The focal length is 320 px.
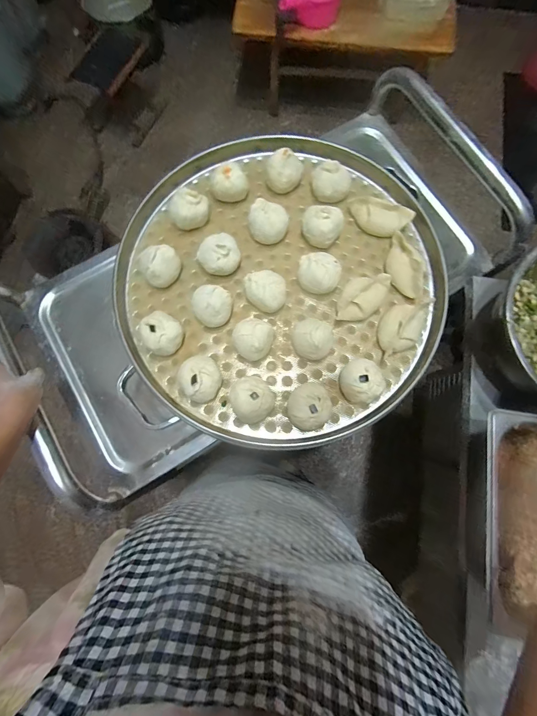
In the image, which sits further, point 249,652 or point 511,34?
point 511,34

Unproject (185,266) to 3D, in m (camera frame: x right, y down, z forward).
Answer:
(-0.135, -0.148, 0.513)

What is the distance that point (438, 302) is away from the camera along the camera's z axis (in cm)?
47.9

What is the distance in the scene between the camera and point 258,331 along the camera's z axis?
1.459 feet

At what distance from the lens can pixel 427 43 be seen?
1098 millimetres

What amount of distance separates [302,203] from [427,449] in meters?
0.956

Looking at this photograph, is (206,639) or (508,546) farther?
(508,546)

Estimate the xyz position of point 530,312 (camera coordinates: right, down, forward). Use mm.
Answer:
(410, -72, 494)

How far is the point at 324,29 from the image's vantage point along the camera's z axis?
1.192 m

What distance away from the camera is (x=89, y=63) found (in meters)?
1.405

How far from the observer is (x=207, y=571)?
22.0 centimetres

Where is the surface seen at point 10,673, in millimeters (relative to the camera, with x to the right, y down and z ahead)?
(-136, 166, 169)

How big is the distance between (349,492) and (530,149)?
72.57 inches

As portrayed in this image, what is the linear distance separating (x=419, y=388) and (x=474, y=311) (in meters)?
0.675

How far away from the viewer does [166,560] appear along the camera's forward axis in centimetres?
22.8

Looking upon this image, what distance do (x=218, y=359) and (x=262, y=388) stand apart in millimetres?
91

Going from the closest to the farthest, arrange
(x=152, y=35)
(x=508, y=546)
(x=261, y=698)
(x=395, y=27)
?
(x=261, y=698)
(x=508, y=546)
(x=395, y=27)
(x=152, y=35)

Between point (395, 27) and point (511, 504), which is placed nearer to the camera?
point (511, 504)

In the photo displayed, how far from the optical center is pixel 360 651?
0.201 metres

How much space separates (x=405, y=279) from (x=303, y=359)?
200 mm

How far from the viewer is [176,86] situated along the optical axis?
4.994 feet

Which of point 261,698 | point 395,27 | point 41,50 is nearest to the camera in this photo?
point 261,698

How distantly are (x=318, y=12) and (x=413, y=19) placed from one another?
1.131ft
